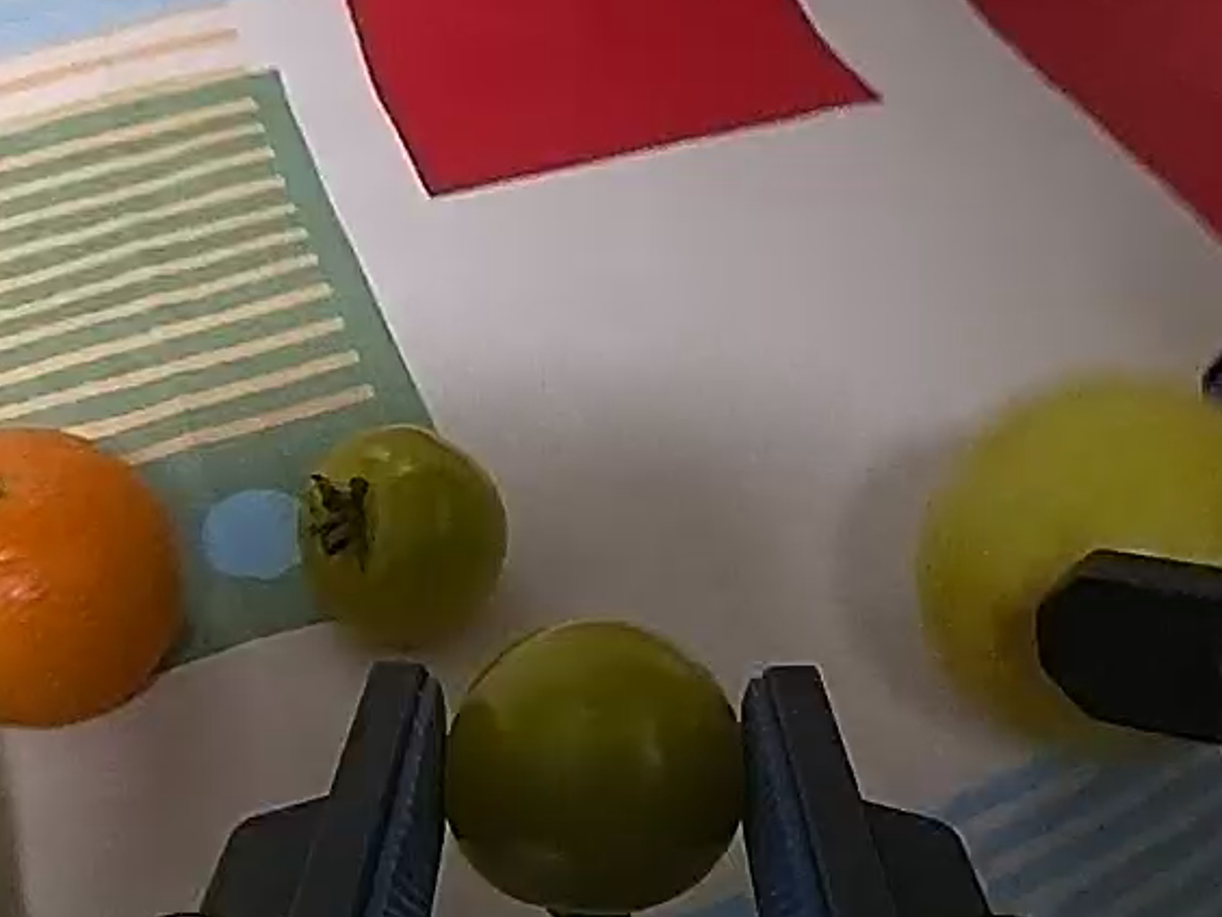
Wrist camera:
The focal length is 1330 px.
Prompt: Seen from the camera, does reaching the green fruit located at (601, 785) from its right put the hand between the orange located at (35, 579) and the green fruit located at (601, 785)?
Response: no

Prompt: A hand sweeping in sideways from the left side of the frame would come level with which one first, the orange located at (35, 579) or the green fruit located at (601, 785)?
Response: the orange

